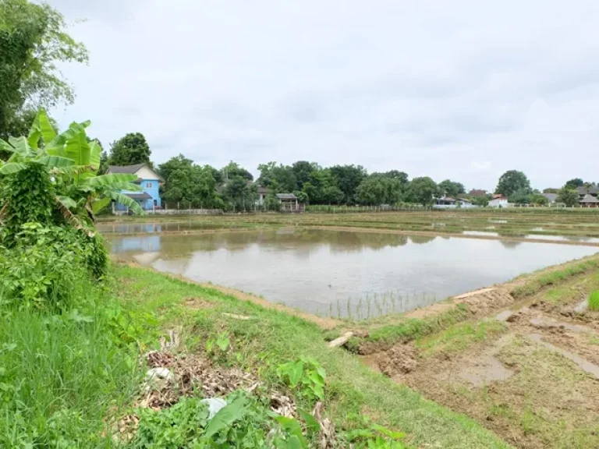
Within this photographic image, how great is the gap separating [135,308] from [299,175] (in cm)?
6090

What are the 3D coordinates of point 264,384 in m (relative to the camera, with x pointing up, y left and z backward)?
(-1.44, 0.32, -3.19)

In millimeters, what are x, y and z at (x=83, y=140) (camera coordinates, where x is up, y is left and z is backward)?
(1814, 4667, -7691)

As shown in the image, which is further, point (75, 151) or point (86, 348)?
point (75, 151)

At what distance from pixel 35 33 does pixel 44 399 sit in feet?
41.0

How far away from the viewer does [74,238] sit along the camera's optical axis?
6.47m

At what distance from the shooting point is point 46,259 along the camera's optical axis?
434 cm

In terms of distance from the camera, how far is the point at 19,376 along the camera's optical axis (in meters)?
2.32

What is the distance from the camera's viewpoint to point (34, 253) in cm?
425

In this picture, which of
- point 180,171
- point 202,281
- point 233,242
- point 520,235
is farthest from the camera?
point 180,171

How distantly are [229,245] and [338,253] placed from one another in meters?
6.82

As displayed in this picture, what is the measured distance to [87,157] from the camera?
7.83 meters

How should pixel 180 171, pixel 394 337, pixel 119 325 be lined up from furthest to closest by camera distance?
pixel 180 171 > pixel 394 337 > pixel 119 325

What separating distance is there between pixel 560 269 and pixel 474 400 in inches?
446

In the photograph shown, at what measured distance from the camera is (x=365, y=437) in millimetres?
3033

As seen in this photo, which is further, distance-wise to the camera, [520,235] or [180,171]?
[180,171]

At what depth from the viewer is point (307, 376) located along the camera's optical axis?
3434mm

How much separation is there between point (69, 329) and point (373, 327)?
5.66 meters

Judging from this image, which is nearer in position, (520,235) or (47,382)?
(47,382)

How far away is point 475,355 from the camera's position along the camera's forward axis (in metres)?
6.46

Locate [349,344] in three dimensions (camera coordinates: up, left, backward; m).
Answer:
(-2.20, -0.91, -6.50)

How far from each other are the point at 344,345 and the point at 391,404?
2592mm

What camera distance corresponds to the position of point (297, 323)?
696cm
